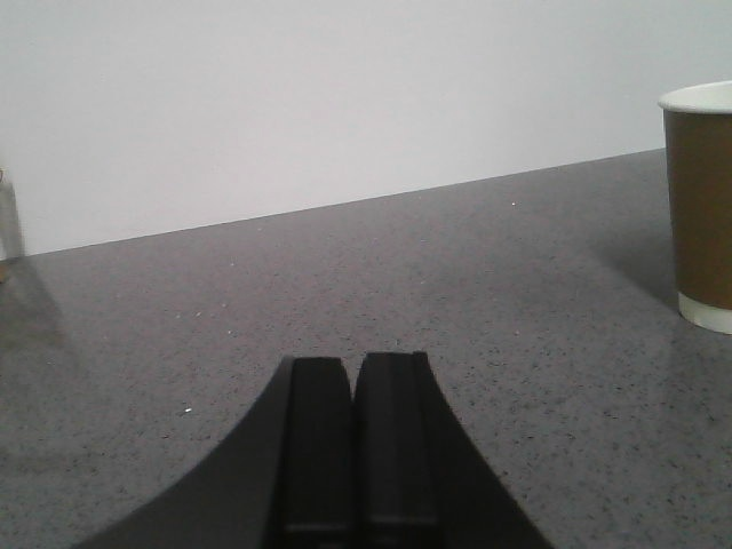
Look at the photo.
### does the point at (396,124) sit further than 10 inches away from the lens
yes

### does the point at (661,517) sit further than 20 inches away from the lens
no

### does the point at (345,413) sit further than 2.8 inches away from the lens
yes

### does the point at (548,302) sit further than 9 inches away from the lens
yes

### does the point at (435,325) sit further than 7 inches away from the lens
yes

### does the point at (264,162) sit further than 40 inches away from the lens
no

